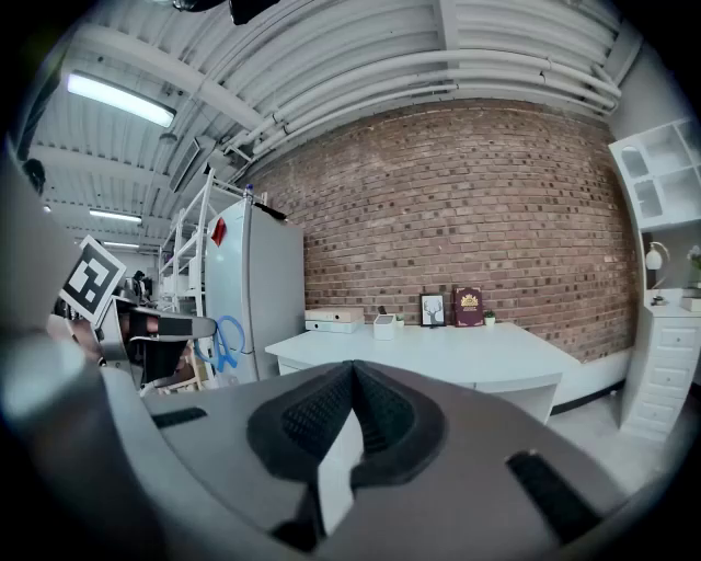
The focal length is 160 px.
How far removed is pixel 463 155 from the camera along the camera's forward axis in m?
0.89

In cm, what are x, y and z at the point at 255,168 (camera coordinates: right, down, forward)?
(-133.1, -152.6, 182.4)

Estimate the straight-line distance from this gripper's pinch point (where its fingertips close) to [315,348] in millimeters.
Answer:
683

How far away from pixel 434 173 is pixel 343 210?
730mm

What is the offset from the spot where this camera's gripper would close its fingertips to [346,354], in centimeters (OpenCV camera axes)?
(-1.9, 25.3, 53.3)

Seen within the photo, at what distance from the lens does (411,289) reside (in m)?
1.03

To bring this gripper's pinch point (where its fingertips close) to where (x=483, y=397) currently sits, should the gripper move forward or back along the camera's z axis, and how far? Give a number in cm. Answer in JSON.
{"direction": "back", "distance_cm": 5.6}

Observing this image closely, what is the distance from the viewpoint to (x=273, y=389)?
64 mm

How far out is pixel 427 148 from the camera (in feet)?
3.25

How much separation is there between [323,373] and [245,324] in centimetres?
90.3

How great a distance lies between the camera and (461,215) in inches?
35.90

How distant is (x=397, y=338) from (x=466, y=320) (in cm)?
42.2

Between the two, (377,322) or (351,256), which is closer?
(377,322)

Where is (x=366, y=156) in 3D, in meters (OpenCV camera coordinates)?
(0.112, -1.025, 1.186)

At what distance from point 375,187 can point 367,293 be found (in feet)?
2.59

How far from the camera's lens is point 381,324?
31.08 inches

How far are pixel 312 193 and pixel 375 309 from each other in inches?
45.31

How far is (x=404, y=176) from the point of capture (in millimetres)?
1061

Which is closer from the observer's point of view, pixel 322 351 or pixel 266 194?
pixel 322 351

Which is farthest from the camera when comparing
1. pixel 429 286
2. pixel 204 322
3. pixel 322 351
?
pixel 429 286

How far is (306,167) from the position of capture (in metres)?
1.45

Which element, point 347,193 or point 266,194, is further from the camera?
point 266,194

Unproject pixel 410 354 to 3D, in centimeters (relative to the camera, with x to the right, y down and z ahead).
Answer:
(22.2, 29.1, 59.1)

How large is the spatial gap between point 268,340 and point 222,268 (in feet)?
1.70

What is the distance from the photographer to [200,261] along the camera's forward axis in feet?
3.21

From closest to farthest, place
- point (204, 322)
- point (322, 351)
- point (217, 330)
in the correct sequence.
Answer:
point (204, 322) < point (217, 330) < point (322, 351)

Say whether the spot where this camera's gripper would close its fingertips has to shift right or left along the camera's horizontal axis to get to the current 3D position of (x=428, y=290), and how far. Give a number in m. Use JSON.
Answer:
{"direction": "right", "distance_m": 0.486}
